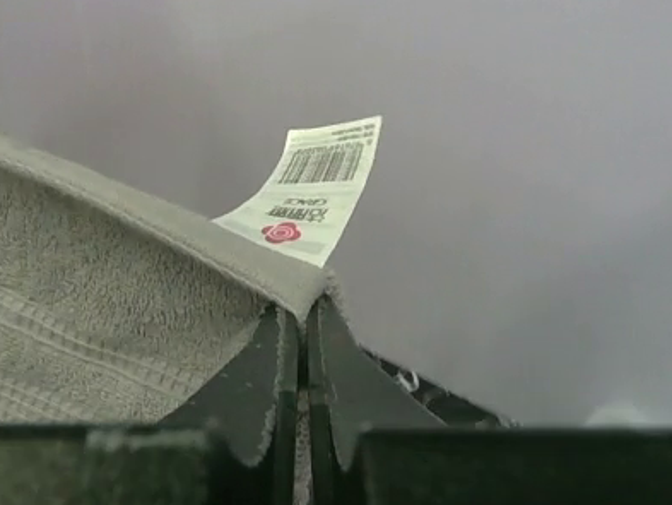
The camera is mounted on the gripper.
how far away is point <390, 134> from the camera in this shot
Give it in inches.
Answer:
28.3 inches
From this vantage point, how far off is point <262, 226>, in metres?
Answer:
0.158 metres
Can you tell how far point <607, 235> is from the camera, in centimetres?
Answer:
66.6 centimetres
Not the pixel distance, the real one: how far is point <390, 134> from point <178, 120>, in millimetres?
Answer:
299 millimetres
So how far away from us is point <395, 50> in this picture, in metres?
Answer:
0.663 metres
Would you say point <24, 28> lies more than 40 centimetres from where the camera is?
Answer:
yes
